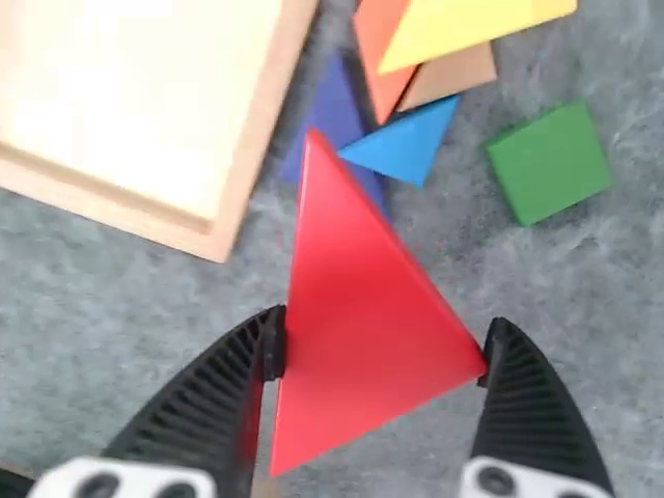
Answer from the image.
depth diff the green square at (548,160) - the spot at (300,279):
57 mm
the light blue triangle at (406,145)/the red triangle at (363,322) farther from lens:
The light blue triangle
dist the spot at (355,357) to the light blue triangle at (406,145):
80 mm
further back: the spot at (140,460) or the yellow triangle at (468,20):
The yellow triangle at (468,20)
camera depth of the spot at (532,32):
158 mm
